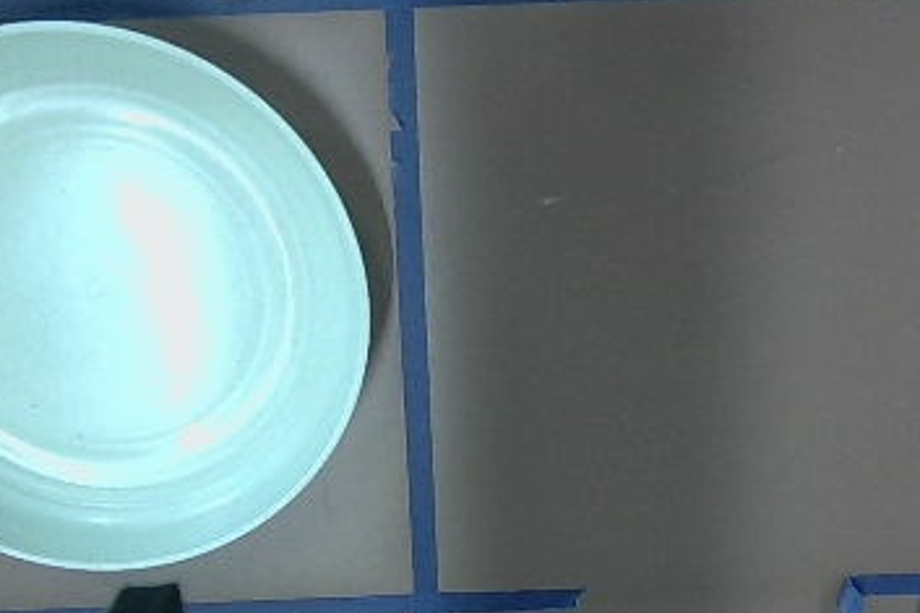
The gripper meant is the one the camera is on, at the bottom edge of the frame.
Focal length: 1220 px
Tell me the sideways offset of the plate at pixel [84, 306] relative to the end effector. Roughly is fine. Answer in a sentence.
The left-right offset of the plate with respect to the end effector is 152 millimetres left.
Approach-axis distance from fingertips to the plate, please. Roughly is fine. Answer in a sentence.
Ignoring sideways offset, the plate is ahead of the fingertips along the tool axis by 276 millimetres.
